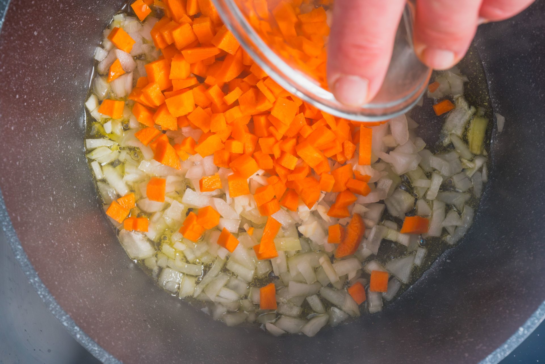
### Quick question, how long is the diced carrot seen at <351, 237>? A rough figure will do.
2 cm

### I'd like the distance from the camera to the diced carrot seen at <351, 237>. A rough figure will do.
23 cm

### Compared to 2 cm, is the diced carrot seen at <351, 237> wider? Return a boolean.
false

